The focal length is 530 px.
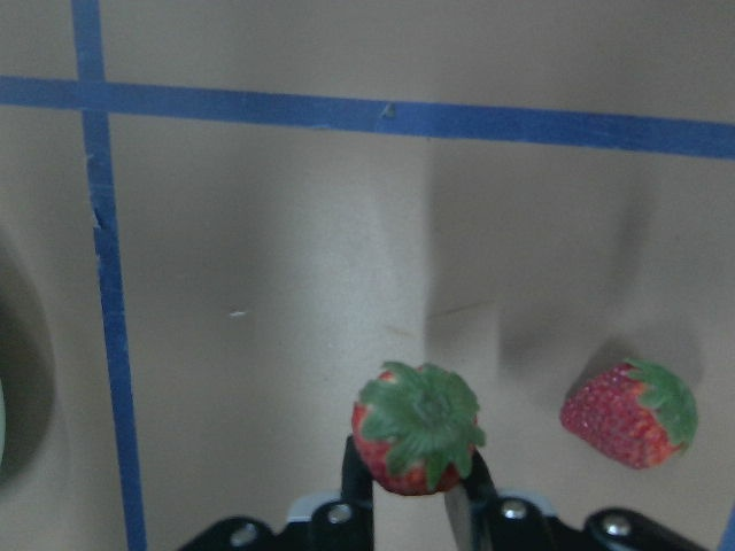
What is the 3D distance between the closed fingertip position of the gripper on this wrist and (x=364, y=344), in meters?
0.046

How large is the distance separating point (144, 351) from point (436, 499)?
12.6 cm

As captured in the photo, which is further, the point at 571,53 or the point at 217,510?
the point at 217,510

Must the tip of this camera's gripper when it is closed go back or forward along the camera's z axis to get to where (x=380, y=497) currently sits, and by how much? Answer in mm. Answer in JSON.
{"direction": "forward", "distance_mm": 47}

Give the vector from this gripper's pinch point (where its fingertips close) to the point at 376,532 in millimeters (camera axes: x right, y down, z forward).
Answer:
(-9, 44, 52)

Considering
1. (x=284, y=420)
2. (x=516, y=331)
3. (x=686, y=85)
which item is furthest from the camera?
(x=284, y=420)

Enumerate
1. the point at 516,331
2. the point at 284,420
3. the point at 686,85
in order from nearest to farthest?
the point at 686,85 < the point at 516,331 < the point at 284,420

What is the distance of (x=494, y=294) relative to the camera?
0.175 m

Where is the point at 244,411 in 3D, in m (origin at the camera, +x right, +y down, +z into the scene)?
(-0.048, 0.052, 0.206)

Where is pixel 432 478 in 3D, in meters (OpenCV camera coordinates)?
(0.014, 0.044, 0.116)

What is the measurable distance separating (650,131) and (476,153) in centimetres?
4.9

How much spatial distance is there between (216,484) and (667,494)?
17.2 cm

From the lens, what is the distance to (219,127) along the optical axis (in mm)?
173

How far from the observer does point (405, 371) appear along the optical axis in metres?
0.129

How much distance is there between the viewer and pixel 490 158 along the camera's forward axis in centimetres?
16.2

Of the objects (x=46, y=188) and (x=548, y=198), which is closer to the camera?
(x=548, y=198)

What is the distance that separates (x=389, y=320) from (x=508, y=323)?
0.130 ft

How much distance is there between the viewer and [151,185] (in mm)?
183

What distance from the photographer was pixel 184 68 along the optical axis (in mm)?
169

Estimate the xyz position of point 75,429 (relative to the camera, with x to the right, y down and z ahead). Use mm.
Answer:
(-123, 64, 222)

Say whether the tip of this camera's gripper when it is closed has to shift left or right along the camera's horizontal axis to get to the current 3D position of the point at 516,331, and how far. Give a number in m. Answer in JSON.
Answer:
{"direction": "right", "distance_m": 0.037}

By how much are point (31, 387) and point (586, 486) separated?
0.221 meters

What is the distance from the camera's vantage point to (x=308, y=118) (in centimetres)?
16.7

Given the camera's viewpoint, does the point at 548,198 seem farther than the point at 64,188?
No

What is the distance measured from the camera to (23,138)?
0.609 ft

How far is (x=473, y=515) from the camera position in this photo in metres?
0.120

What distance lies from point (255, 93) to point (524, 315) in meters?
0.112
